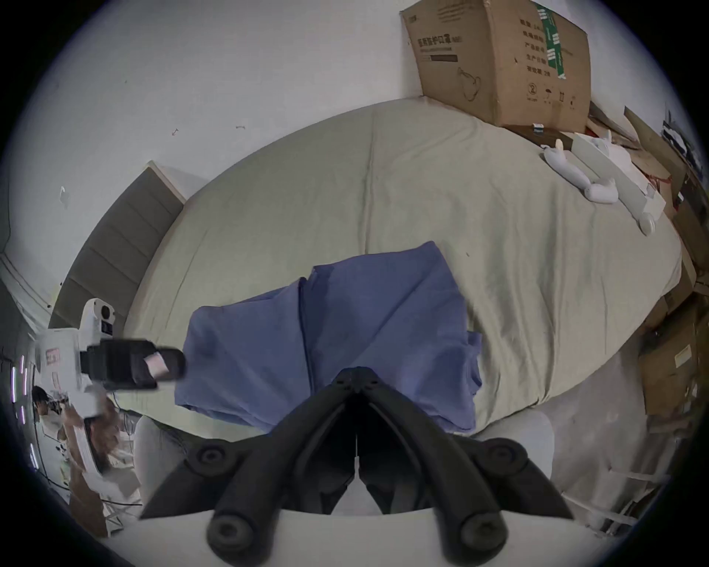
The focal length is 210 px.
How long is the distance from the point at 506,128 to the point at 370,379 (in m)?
0.733

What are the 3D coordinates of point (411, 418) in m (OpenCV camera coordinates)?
(0.020, 0.048, 0.063)

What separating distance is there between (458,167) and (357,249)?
0.260 metres

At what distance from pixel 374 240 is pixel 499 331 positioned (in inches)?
7.61

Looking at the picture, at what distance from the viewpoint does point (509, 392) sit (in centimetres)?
14.3

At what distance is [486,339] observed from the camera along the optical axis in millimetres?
176

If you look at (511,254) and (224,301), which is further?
(224,301)

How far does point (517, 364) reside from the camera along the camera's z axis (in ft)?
0.498

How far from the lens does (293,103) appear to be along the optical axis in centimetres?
73.0

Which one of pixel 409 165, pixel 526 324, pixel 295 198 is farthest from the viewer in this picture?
pixel 295 198

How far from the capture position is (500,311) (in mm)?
184

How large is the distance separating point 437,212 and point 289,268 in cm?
23.4

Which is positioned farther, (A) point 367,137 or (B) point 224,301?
(A) point 367,137

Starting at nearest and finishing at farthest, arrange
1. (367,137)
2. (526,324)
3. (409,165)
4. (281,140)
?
(526,324) → (409,165) → (367,137) → (281,140)

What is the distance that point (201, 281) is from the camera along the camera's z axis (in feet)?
1.247

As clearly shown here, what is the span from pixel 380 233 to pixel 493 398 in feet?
0.794

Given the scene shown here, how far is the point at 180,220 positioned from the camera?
0.761 metres

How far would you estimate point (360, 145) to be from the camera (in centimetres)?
47.5

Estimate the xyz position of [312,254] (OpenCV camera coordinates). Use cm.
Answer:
(-6.2, -4.4, 30.5)

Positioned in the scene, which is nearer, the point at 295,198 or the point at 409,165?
the point at 409,165

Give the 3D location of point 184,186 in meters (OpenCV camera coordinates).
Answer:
(-1.037, -0.597, 0.911)

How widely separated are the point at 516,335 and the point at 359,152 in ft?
1.629

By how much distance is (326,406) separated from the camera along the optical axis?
71mm
